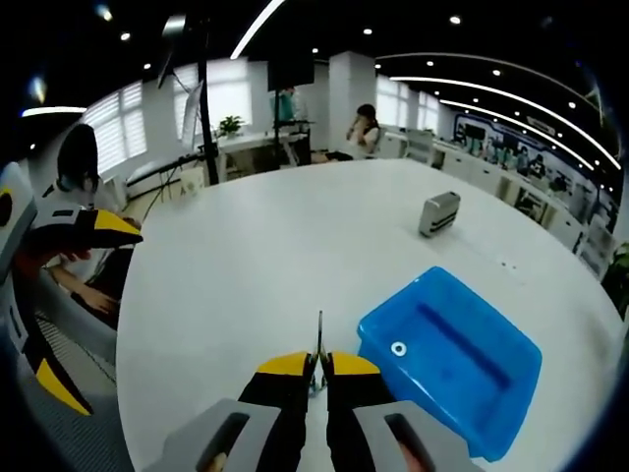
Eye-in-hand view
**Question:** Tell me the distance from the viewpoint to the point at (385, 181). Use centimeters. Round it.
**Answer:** 59 centimeters.

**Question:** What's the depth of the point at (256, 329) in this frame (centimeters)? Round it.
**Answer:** 19 centimeters.

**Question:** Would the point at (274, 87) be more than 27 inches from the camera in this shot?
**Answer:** Yes.

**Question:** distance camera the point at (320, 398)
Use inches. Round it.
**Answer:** 6 inches.

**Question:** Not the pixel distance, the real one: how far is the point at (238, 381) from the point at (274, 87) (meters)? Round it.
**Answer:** 1.98 meters.

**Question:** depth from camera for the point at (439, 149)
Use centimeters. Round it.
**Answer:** 216 centimeters.

